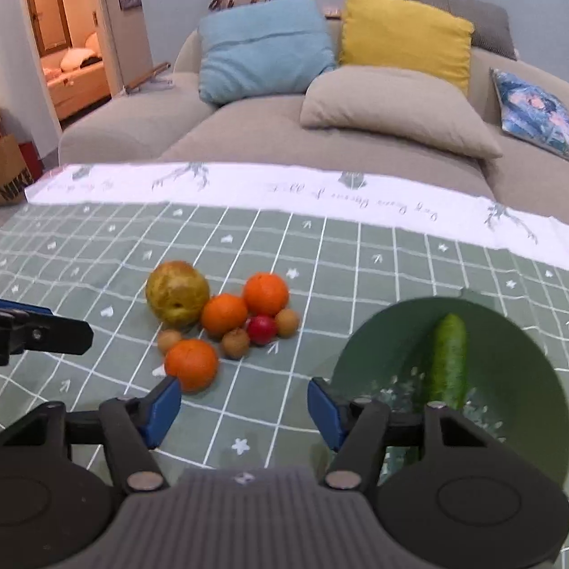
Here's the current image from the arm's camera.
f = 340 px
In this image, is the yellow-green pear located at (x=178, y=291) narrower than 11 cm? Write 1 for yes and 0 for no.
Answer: 1
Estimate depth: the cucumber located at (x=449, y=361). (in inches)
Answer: 8.5 in or so.
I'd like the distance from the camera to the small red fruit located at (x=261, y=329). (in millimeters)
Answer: I'd estimate 303 mm.
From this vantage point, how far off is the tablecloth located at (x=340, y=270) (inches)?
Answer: It's roughly 14.7 in from the lens.
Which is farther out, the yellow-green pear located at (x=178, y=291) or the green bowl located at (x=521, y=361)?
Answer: The yellow-green pear.
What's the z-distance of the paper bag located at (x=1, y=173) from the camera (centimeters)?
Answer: Roughly 139.8 cm from the viewpoint.
